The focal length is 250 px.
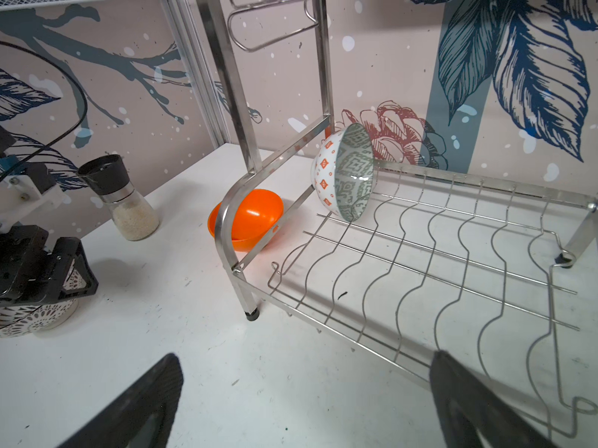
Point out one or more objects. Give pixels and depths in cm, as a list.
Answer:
- grey-green bowl [349, 174]: 37.7 cm
- dish rack [237, 97]: 21.4 cm

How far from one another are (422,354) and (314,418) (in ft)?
0.400

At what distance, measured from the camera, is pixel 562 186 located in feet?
1.276

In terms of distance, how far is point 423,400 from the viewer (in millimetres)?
228

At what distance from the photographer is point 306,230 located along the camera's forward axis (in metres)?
0.410

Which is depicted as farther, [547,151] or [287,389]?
[547,151]

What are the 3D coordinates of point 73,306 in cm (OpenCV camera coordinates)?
(-31.0, 10.6, 35.7)

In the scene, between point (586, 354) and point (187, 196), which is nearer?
point (586, 354)

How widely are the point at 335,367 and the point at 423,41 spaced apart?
0.460 meters

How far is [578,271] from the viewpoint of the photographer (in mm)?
289

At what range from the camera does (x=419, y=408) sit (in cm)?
22.5

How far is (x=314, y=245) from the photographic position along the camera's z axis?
0.384 meters

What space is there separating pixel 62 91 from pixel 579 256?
821 mm

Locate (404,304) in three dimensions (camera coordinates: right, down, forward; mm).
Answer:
(125, 88, 294)

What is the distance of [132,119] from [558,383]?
783 mm

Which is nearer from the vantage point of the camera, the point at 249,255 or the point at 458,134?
the point at 249,255

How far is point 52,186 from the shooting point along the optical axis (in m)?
0.304

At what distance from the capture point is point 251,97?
63.3cm
